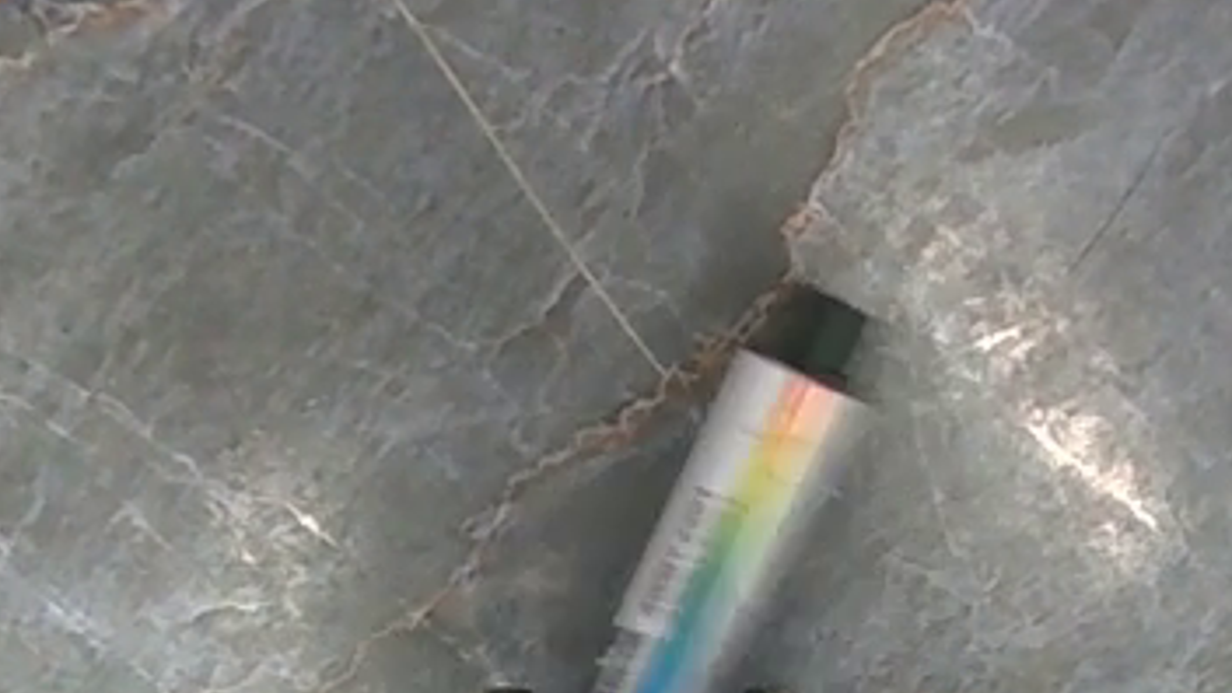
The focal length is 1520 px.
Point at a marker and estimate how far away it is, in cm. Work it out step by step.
Pixel: (782, 418)
Edge pixels: (623, 604), (730, 658)
Size in the image = √((730 − 623)² + (658 − 604)²) = 120 px
Physical size ≈ 1.2 cm
Depth = focal length × physical size / size in the image = 1520 × 1.2 / 120 = 15.2 cm
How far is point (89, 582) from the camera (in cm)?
15.7
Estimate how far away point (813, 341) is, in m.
0.147
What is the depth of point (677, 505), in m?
0.147
